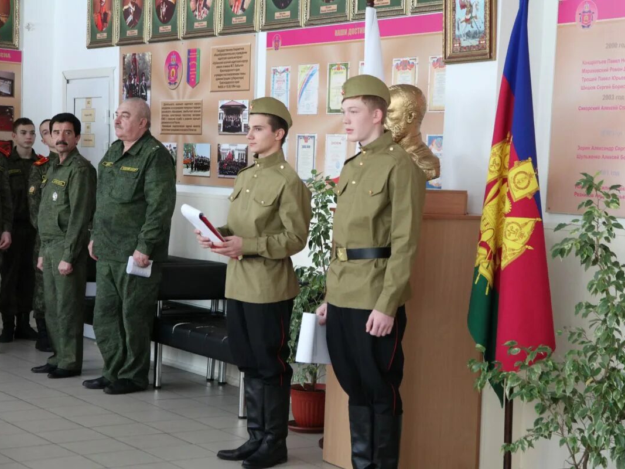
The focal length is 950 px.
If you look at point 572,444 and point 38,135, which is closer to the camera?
point 572,444

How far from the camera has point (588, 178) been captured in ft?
11.9

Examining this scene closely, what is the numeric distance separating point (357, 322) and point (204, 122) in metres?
3.38

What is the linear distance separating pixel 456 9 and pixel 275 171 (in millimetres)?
1138

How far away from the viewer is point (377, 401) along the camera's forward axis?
151 inches

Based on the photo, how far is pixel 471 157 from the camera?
444 cm

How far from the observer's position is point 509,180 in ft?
12.7

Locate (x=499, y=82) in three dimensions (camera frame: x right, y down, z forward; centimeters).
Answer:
(85, -69, 431)

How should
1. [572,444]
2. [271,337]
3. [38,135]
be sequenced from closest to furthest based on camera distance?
[572,444], [271,337], [38,135]

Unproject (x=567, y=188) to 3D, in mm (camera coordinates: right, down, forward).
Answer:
(1122, -202, 4165)

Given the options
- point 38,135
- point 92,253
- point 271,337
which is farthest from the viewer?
point 38,135

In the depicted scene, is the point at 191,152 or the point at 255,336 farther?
the point at 191,152

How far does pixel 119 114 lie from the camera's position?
5.83 meters

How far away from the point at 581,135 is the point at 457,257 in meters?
0.76

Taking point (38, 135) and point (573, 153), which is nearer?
point (573, 153)

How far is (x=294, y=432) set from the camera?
17.2ft

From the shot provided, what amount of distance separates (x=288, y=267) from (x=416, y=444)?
3.24 feet

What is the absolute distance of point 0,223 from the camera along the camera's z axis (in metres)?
7.26

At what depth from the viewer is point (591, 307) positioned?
142 inches

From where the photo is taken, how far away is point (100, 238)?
19.3ft

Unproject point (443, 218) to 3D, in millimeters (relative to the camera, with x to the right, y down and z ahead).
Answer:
(575, -71, 4160)

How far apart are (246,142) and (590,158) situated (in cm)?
288

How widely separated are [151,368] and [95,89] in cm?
246
